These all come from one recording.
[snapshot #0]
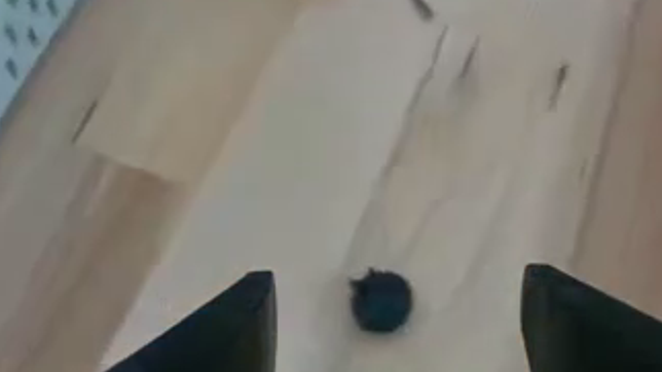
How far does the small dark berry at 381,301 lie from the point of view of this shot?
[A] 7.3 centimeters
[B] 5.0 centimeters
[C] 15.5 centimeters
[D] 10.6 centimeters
C
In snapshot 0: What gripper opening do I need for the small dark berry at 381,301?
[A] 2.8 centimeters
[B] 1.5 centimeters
B
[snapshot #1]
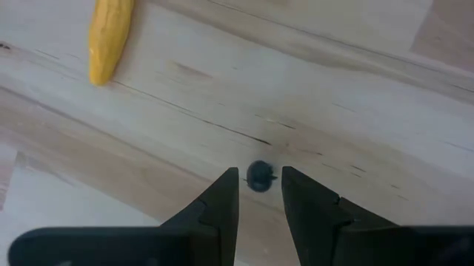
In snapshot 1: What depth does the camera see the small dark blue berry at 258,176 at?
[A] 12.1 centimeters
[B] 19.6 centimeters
A
